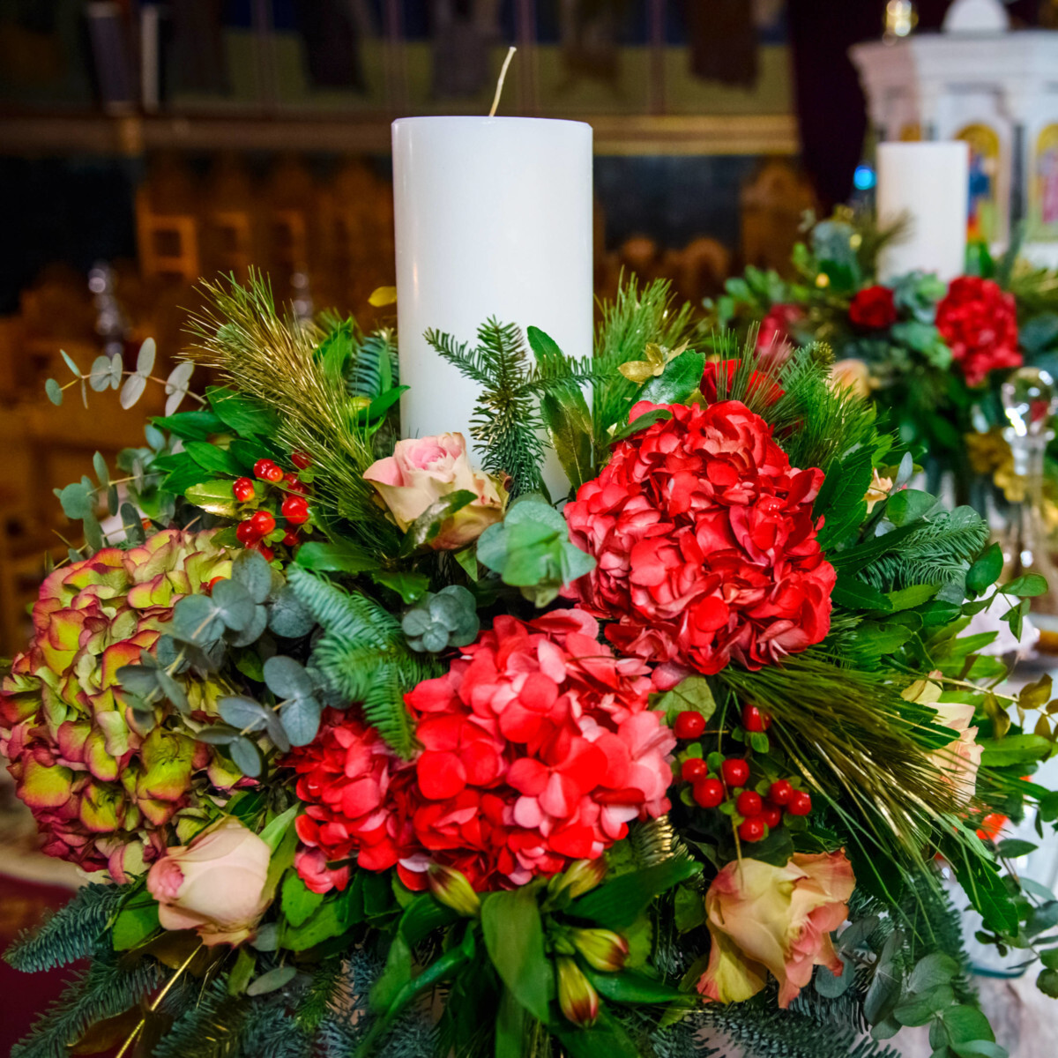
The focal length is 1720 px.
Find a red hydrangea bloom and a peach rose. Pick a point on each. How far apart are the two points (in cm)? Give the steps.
Red hydrangea bloom: pixel (494, 765), depth ≈ 70.8 cm
Peach rose: pixel (773, 924), depth ≈ 72.1 cm
Offset in the image plane ≈ 13.6 cm
Depth offset = 72.1 - 70.8 = 1.3 cm
Distance = √(offset in the image plane² + depth offset²) = √(13.6² + 1.3²) = 13.7 cm
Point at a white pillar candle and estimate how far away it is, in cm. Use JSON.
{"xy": [488, 248], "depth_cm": 83.9}
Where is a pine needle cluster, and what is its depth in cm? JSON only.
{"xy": [296, 395], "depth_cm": 83.5}
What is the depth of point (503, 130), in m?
0.82
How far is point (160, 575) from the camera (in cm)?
81.1
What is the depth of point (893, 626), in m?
0.82
